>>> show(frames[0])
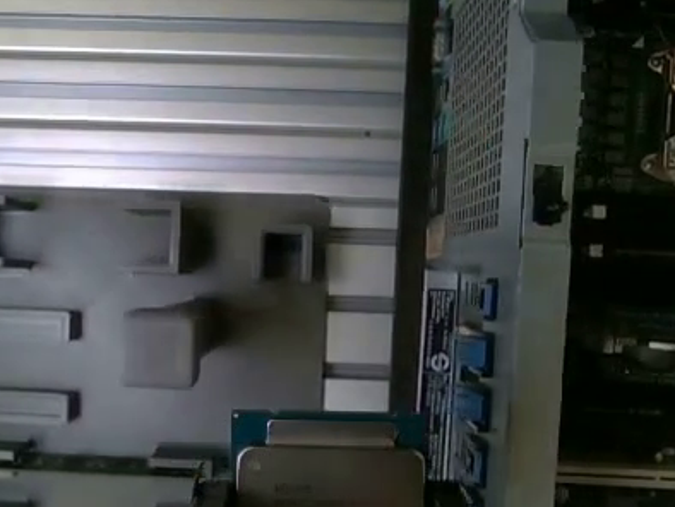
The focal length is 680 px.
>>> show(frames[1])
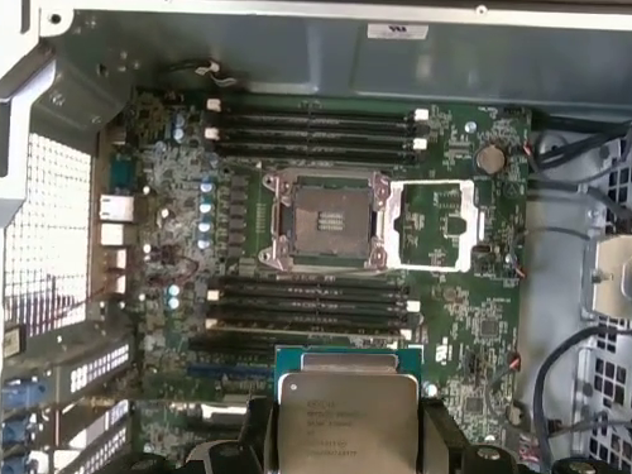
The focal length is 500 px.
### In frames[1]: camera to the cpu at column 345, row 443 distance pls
I'd say 14.8 centimetres.

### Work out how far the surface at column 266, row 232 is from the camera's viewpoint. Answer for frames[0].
Maybe 35.2 centimetres.

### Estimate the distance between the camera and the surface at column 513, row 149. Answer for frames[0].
Approximately 24.3 centimetres.

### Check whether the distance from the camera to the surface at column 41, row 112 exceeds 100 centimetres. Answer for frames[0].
No

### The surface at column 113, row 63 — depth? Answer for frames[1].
I'd estimate 29.8 centimetres.

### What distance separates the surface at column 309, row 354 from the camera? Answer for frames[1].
Its depth is about 15.5 centimetres.

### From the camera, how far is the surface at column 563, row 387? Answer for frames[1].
Depth: 38.5 centimetres.

